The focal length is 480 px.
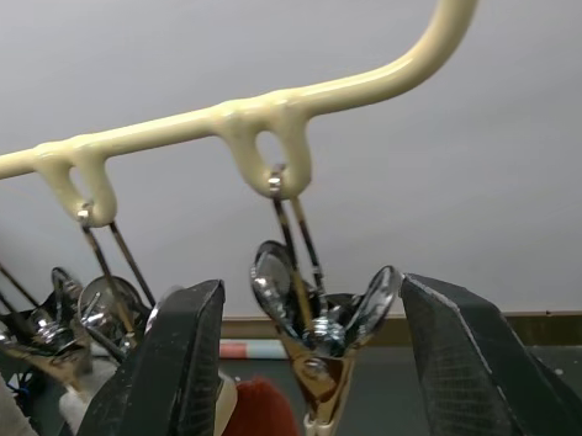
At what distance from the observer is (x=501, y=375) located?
0.07 meters

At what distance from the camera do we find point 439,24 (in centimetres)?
13.1

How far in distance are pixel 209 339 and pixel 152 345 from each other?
0.040 ft

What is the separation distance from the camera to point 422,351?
93 millimetres

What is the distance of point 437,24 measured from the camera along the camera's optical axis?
0.431ft

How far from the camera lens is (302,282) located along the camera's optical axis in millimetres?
183

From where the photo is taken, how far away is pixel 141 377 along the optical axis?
6.6 centimetres

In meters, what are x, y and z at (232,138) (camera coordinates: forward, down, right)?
(0.155, -0.025, -0.019)

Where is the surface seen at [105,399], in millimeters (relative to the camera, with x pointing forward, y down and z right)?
(65, 25, -26)

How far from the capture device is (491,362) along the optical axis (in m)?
0.07

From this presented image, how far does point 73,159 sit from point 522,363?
0.522 feet

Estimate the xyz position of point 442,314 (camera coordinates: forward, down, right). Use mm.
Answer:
(84, 17, 26)

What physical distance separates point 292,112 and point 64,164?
90 millimetres

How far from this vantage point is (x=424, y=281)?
0.330ft

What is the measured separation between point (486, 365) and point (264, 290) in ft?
0.38

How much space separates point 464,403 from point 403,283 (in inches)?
1.41

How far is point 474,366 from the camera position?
71mm
